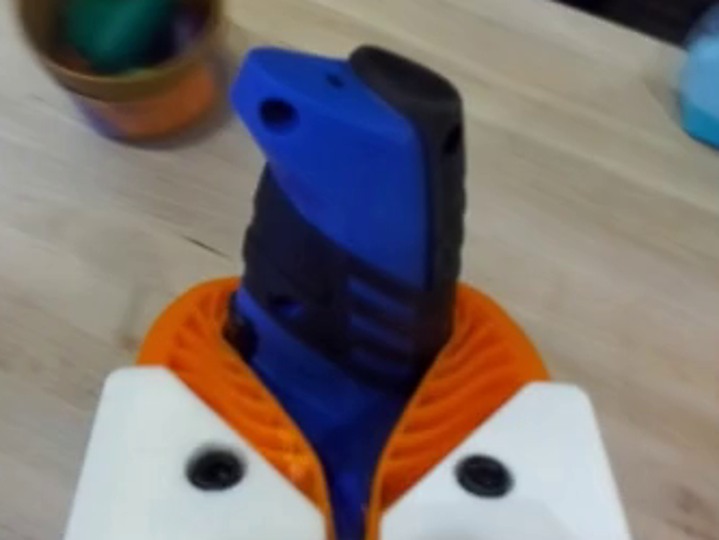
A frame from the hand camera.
<question>depth check: pixel <9, 508> vs pixel <232, 61>, which is farther</question>
<answer>pixel <232, 61></answer>
<question>In this picture, how far from the camera is pixel <80, 171> in mm? Number only.</question>
<answer>602</answer>
<question>How far back from the lens is pixel <553, 374> in mm? Number only.</question>
<answer>582</answer>
<question>Camera distance of pixel <471, 76> in mm? Number only.</question>
<answer>671</answer>
<question>How far is pixel <553, 165> from me, looking through this camera in mm? Number only.</question>
<answer>647</answer>
<question>Distance of pixel <681, 223> from the lens in mm? Number only.</question>
<answer>640</answer>
